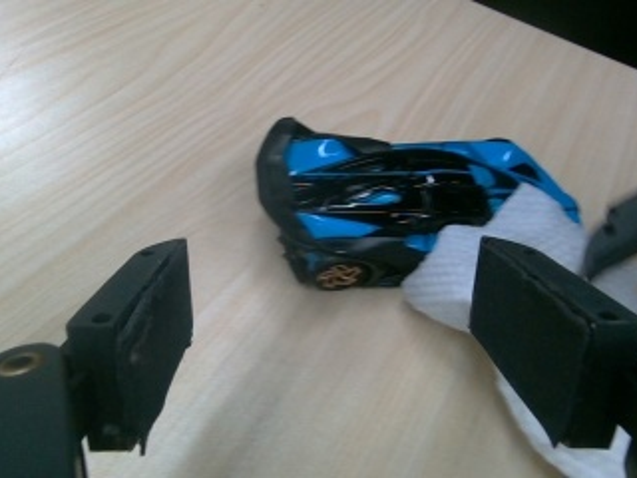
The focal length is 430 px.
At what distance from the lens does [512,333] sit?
78 millimetres

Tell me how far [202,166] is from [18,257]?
0.09 m

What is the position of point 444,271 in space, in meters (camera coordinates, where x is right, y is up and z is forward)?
(0.046, -0.012, 0.161)

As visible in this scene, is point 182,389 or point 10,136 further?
point 10,136

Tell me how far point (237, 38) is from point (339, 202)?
6.52 inches

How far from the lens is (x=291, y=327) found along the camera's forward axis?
6.44 inches

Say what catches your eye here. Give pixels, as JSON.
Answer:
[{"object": "crumpled white tissue", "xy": [538, 224]}]

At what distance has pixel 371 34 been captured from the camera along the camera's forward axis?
0.30 meters

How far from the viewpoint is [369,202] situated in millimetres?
170

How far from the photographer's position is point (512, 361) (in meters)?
0.08

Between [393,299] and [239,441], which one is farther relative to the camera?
[393,299]

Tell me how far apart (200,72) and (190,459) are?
203 mm

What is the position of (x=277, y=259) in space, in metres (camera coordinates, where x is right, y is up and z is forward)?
(-0.017, -0.009, 0.181)

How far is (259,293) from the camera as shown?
0.557 feet

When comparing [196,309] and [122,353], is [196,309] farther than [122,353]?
Yes

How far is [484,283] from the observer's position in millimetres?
87

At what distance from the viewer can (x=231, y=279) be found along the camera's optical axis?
171 mm
